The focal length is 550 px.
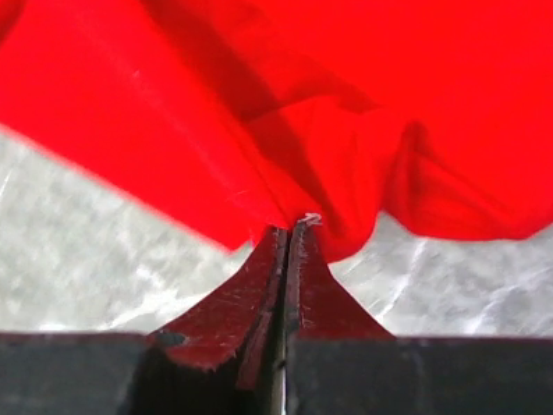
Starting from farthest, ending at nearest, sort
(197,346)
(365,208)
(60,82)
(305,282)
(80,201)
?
(80,201), (60,82), (365,208), (305,282), (197,346)

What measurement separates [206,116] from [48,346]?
160 millimetres

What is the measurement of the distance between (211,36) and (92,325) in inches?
5.82

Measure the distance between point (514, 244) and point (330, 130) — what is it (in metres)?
0.080

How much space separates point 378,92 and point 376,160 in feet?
0.083

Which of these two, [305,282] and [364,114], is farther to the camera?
[364,114]

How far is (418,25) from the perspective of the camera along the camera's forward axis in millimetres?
178

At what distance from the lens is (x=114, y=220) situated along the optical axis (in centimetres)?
24.3

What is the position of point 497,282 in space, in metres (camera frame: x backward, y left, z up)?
(-0.203, -0.083, -0.028)

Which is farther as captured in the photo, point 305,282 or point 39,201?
point 39,201

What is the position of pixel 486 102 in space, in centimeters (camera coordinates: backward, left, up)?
(-17.9, -7.1, 3.5)

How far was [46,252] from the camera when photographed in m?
0.259

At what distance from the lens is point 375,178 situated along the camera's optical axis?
18.3cm

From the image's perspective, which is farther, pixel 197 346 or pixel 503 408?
pixel 197 346

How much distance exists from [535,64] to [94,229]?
190mm

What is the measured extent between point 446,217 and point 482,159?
25 millimetres

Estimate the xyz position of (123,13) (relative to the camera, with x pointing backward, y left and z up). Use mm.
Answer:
(-191, 54, 68)

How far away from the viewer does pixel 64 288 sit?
0.262m

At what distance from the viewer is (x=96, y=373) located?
0.112 ft

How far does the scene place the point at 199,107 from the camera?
0.624 ft

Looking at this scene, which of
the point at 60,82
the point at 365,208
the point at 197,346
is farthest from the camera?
the point at 60,82

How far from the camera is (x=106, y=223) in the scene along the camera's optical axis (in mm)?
244

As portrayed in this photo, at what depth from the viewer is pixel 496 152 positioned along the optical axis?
18.2cm
